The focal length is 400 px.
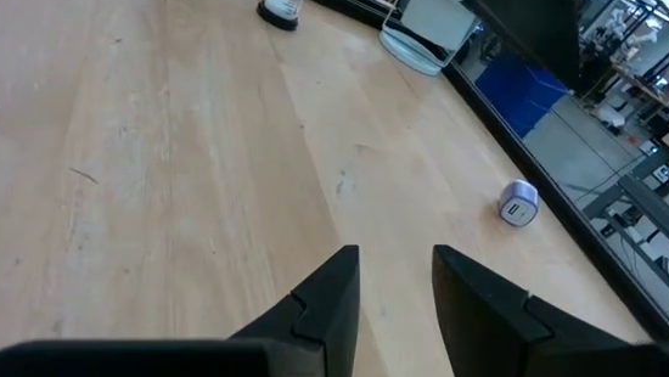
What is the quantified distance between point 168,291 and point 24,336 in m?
0.048

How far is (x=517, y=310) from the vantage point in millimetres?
66

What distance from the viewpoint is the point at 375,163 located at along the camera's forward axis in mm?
323

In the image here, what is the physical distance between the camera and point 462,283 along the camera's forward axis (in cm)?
8.0

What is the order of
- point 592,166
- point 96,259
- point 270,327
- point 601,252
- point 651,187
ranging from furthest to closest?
point 592,166 > point 651,187 > point 601,252 > point 96,259 > point 270,327

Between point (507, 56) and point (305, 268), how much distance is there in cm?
326.5

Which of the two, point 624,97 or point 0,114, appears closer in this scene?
point 0,114

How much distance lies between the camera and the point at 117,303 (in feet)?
0.518

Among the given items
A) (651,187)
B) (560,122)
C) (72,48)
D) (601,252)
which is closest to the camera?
(72,48)

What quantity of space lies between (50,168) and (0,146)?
0.070ft

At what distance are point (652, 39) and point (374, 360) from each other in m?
5.687

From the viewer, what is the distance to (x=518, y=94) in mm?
2881

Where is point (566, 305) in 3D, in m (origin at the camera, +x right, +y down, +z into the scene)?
(0.189, 0.096, 0.308)

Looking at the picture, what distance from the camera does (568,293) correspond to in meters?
0.324

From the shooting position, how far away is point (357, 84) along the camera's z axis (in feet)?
1.371

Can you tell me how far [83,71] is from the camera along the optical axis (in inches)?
9.48

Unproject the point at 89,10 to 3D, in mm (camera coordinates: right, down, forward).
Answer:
(-171, -125, 286)

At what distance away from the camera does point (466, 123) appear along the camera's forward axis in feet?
1.631

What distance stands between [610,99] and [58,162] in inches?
225.45

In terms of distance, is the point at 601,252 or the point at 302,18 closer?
the point at 601,252

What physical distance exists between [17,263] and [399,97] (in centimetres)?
37.7

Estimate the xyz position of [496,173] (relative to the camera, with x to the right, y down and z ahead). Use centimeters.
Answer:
(18.3, -1.7, 43.3)

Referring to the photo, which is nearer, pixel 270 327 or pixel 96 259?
pixel 270 327
